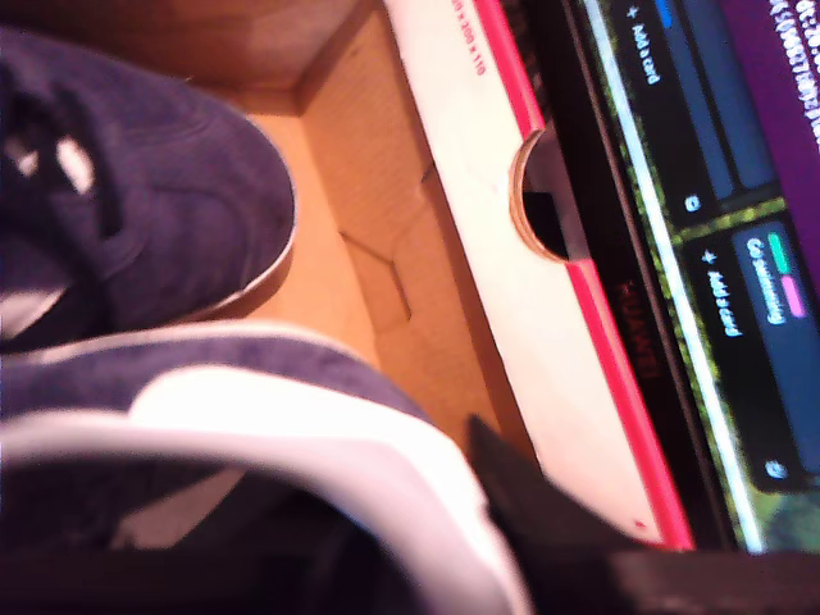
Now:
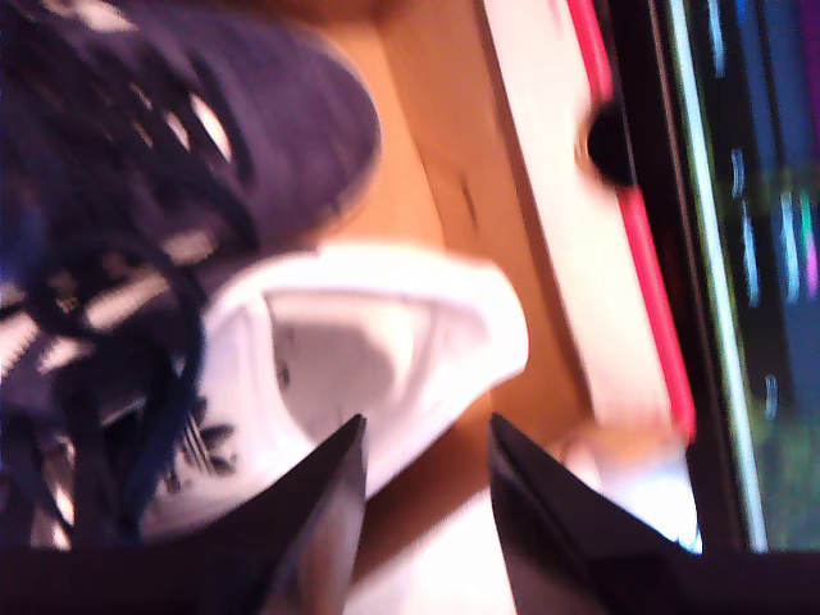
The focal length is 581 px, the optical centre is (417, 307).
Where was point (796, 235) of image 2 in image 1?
[770, 276]
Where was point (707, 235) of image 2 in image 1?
[672, 289]
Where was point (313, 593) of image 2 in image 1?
on the gripper
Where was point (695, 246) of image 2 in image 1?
[660, 303]
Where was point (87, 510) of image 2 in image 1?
out of view
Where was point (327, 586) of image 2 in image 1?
on the gripper
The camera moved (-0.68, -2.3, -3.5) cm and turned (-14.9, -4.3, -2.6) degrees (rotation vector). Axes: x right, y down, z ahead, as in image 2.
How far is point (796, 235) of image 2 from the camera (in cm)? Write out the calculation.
Match in image 1: (770, 276)
Lens distortion: small
Without the rotation = (770, 276) rotated by (14.9, 4.3, 2.6) degrees = (856, 132)
Disparity in y = 132 − 235 = -103 px
Pixels from centre = 132 − 307 = -175 px
Depth = (focal length × move down − pixels from centre × move ahead) / disparity = (581 × (-2.3) − (-175) × (-3.5)) / (-103) = (-1336.3 − 612.5) / (-103) = -1948.8 / (-103) = 18.9 cm
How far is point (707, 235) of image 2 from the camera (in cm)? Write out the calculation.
Match in image 1: (672, 289)
Lens distortion: small
Without the rotation = (672, 289) rotated by (14.9, 4.3, 2.6) degrees = (742, 143)
Disparity in y = 143 − 235 = -92 px
Pixels from centre = 143 − 307 = -164 px
Depth = (focal length × move down − pixels from centre × move ahead) / disparity = (581 × (-2.3) − (-164) × (-3.5)) / (-92) = (-1336.3 − 574) / (-92) = -1910.3 / (-92) = 20.8 cm
